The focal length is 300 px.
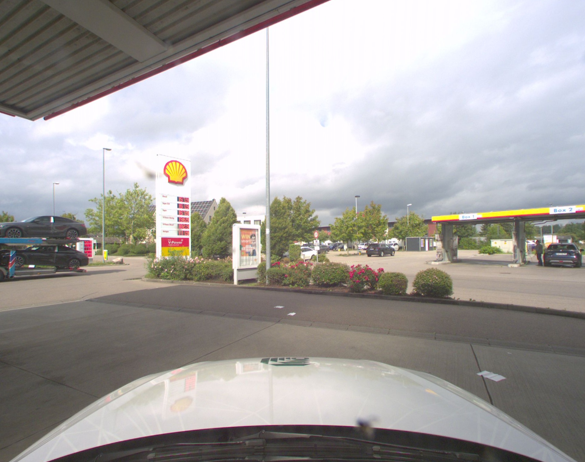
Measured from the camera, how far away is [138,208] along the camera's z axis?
200ft

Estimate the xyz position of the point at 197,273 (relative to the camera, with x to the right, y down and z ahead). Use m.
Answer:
(-4.46, 1.97, 13.53)

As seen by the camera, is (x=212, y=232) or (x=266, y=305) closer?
(x=266, y=305)

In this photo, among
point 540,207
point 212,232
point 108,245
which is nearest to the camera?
point 540,207

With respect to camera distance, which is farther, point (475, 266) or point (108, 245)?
point (108, 245)

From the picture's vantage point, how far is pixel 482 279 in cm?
1412

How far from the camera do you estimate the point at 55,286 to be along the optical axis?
42.9ft

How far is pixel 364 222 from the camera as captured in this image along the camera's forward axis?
42749 millimetres

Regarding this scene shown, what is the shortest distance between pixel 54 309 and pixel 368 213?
3910 centimetres

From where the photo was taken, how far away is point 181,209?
58.4 ft

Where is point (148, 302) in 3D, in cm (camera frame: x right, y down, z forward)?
(-430, 212, 857)

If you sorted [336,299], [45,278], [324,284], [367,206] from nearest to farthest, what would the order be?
[336,299] < [324,284] < [45,278] < [367,206]

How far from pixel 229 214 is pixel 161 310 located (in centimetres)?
2618

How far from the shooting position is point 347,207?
38.9m

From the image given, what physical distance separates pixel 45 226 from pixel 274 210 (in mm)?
16518

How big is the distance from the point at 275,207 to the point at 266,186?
48.3 feet

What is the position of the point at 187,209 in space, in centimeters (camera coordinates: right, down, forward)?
(-648, -131, 1806)

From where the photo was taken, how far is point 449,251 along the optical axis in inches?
991

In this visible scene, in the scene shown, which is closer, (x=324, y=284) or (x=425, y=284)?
(x=425, y=284)

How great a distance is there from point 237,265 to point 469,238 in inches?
2914

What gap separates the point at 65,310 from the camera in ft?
25.4

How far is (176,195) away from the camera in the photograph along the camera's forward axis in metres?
17.6

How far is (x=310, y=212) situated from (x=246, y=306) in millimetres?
24185
